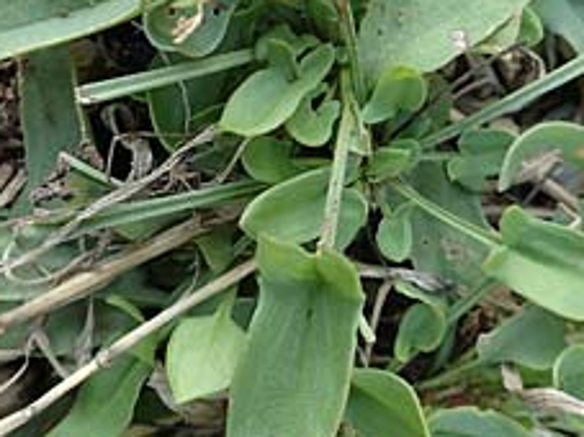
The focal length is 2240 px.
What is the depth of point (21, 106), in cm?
33.9
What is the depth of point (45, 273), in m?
0.329
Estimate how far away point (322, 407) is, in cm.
30.2
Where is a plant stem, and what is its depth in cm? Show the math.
Position in the image: (338, 170)
Opposite edges: (328, 248), (348, 75)
Size in the image = sqrt((348 - 328)^2 + (248 - 75)^2) = 174 px
Real size: about 2.4 cm
Distance from the camera = focal length * real size / size in the image = 2240 * 2.4 / 174 = 30.9 cm
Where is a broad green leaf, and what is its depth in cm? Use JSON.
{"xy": [289, 384], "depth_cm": 30.8}
